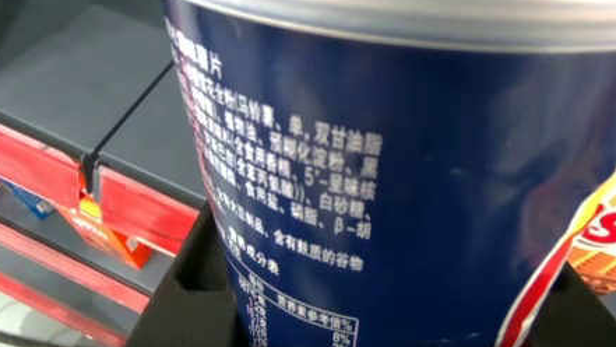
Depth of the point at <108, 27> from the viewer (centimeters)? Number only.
34.2
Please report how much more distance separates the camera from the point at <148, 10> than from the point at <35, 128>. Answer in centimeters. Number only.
5.7
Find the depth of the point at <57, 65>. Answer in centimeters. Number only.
32.3
